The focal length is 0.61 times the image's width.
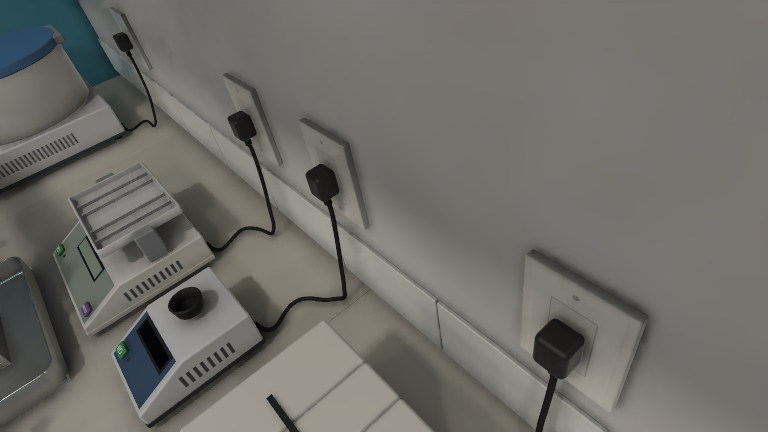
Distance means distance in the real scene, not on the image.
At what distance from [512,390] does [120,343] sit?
48.2 cm

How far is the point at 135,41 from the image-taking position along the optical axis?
99.1 cm

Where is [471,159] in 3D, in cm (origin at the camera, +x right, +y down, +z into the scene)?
(6.3, -4.0, 34.0)

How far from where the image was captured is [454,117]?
0.33 m

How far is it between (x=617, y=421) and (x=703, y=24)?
0.31m

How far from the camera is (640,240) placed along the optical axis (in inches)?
10.33

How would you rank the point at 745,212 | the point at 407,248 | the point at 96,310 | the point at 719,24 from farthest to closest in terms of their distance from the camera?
the point at 96,310
the point at 407,248
the point at 745,212
the point at 719,24

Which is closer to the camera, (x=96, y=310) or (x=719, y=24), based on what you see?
(x=719, y=24)

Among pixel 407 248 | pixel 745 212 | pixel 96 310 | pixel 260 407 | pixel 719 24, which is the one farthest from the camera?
pixel 96 310

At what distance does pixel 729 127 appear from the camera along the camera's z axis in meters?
0.20

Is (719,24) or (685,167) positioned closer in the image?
(719,24)

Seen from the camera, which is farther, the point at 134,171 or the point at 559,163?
the point at 134,171

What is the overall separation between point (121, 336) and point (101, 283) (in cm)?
8.4

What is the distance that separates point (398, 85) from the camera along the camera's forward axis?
0.36 meters

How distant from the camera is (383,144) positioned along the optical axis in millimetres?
427

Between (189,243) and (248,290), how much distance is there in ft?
0.38

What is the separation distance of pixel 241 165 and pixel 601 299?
27.76 inches

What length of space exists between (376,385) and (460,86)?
0.890ft

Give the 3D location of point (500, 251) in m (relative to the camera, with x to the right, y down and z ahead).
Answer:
(0.092, 0.028, 0.375)

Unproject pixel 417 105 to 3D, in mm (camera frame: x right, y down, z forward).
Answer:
(25, -83, 355)

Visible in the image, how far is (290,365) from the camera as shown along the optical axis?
17.98 inches

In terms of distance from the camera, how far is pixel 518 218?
33.5cm

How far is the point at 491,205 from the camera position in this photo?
1.153 feet
